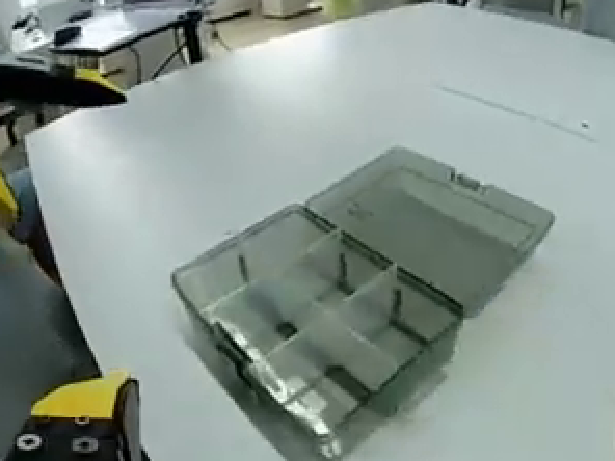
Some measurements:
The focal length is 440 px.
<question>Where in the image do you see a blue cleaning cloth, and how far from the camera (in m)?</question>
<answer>No blue cleaning cloth in view, so I can't say.</answer>
<question>At which pixel can you see the box, and how far away, in m?</question>
<answer>321,320, 0.245m</answer>
<question>What depth would a depth sensor at the camera report for the surface at 480,160? Use a full sentence.</question>
<answer>From the lens, the surface at 480,160 is about 0.451m away.</answer>
<question>If I'm looking through this camera, how far away is the surface at 148,389? Use a full sentence.</question>
<answer>The picture puts the surface at 148,389 at a depth of 0.276m.</answer>
